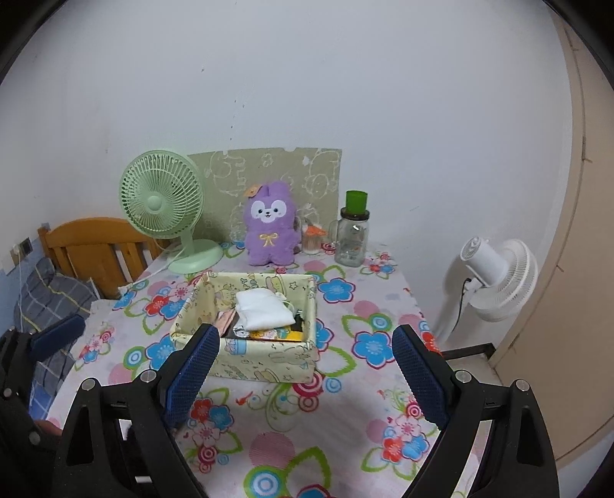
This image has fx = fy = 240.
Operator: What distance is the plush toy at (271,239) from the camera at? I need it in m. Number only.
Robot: 0.58
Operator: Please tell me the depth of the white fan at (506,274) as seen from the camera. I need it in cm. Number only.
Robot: 53
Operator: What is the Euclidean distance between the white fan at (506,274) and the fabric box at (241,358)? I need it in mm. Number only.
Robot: 747
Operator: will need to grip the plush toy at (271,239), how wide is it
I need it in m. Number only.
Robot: 0.12
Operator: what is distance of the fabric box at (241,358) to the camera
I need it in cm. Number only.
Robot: 28
